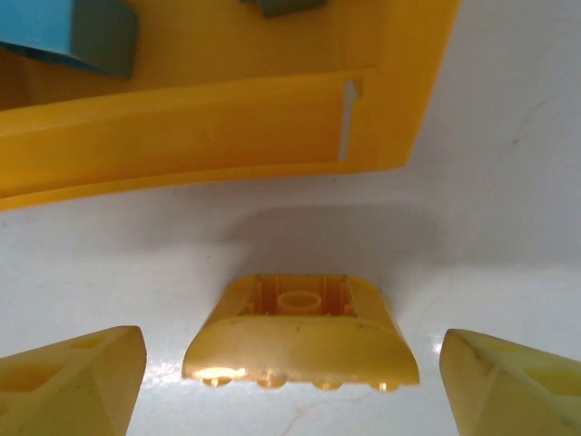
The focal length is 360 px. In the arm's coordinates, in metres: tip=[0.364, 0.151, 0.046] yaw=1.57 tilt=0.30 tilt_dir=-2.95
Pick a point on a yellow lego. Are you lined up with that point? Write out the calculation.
Yellow lego: pixel (300, 341)
Spot straight below the gripper: (293, 345)
Gap right in the picture ≈ 0.002 m
Gap up in the picture ≈ 0.003 m
Picture right, in the arm's axes = (cos(yaw), sin(yaw)) = (cos(1.57), sin(1.57)) = (0.001, 1.000)
Picture up, in the arm's axes = (-sin(yaw), cos(yaw)) = (-1.000, 0.001)
Move = gap right * picture right + gap up * picture up = 0.002 * (0.001, 1.000) + 0.003 * (-1.000, 0.001) = (-0.003, 0.002) m
New position = tip + move = (0.364, 0.151) + (-0.003, 0.002) = (0.361, 0.153) m
Length of the move = sqrt((-0.003)^2 + 0.002^2) = 0.004 m
Lined up (within 0.02 m)? 0.004 < 0.02, so yes
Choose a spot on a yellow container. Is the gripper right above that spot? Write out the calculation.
Yellow container: pixel (227, 118)
Spot straight below the gripper: (293, 345)
Gap right in the picture ≈ -0.013 m
Gap up in the picture ≈ 0.057 m
Picture right, in the arm's axes = (cos(yaw), sin(yaw)) = (cos(1.57), sin(1.57)) = (0.001, 1.000)
Picture up, in the arm's axes = (-sin(yaw), cos(yaw)) = (-1.000, 0.001)
Move = gap right * picture right + gap up * picture up = -0.013 * (0.001, 1.000) + 0.057 * (-1.000, 0.001) = (-0.057, -0.013) m
New position = tip + move = (0.364, 0.151) + (-0.057, -0.013) = (0.307, 0.138) m
Length of the move = sqrt((-0.057)^2 + (-0.013)^2) = 0.058 m
Lined up (within 0.02 m)? 0.058 >= 0.02, so no
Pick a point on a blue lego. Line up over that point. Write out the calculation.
Blue lego: pixel (73, 32)
Spot straight below the gripper: (293, 345)
Gap right in the picture ≈ -0.049 m
Gap up in the picture ≈ 0.077 m
Picture right, in the arm's axes = (cos(yaw), sin(yaw)) = (cos(1.57), sin(1.57)) = (0.001, 1.000)
Picture up, in the arm's axes = (-sin(yaw), cos(yaw)) = (-1.000, 0.001)
Move = gap right * picture right + gap up * picture up = -0.049 * (0.001, 1.000) + 0.077 * (-1.000, 0.001) = (-0.077, -0.049) m
New position = tip + move = (0.364, 0.151) + (-0.077, -0.049) = (0.287, 0.102) m
Length of the move = sqrt((-0.077)^2 + (-0.049)^2) = 0.091 m
Lined up to begin with (within 0.02 m)? 0.091 >= 0.02, so no
